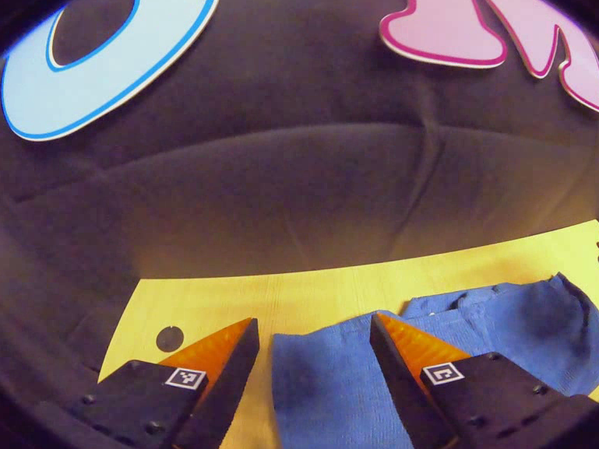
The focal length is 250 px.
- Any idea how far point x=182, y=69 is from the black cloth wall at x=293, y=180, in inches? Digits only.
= 5.4
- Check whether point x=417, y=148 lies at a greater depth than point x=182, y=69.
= Yes
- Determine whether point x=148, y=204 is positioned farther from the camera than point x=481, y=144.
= Yes
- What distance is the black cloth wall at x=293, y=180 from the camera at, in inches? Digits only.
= 8.2
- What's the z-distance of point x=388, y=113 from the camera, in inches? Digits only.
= 6.2
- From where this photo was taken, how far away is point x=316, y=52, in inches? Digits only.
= 4.9
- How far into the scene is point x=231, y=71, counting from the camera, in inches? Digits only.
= 5.3
